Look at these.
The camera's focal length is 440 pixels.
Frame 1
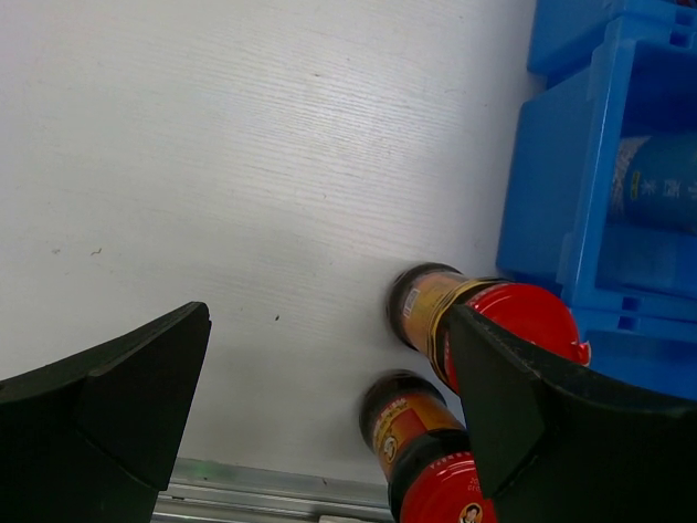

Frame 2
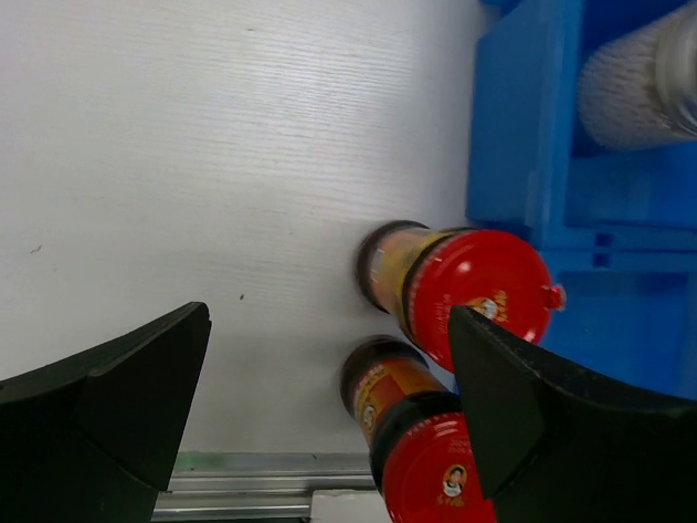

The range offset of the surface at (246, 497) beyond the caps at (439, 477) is 13 cm.
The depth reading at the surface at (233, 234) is 29 cm.
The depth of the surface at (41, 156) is 27 cm.
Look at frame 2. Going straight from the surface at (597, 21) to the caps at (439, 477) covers 29 cm.
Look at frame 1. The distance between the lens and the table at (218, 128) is 30 cm.
